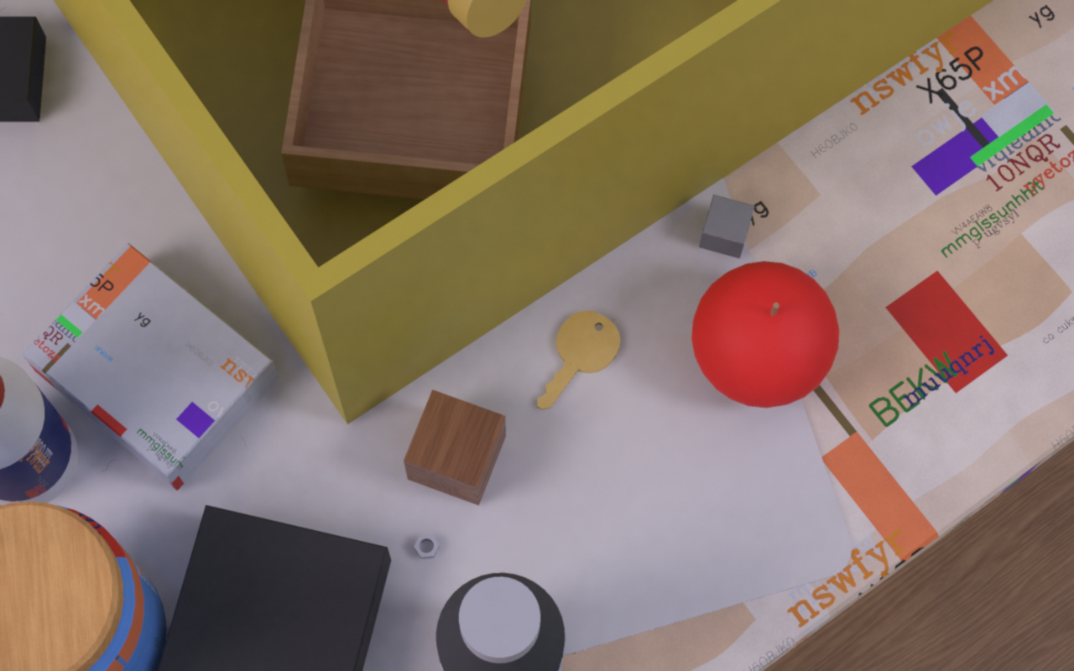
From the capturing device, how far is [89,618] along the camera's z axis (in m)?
0.78

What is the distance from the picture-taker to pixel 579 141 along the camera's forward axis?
77.9 cm

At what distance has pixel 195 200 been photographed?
36.50 inches

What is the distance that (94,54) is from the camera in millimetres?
947

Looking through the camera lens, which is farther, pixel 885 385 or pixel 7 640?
pixel 885 385

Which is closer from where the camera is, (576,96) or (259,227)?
(259,227)

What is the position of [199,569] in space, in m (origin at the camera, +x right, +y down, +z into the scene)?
(-0.143, 0.100, 0.856)

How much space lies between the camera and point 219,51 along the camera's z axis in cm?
96.0

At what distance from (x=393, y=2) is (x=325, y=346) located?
20.3 centimetres

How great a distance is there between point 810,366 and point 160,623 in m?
0.30

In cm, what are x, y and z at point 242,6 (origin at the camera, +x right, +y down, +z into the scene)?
(-14.2, -15.8, 96.8)

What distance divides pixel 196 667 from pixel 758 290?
0.29 metres

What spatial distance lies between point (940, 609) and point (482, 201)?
113.7 centimetres

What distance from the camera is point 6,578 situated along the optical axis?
2.563 feet

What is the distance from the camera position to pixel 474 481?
2.836 feet

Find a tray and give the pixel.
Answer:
[399, 96]

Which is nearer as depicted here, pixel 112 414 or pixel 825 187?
pixel 112 414

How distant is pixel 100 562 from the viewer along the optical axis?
0.78 meters
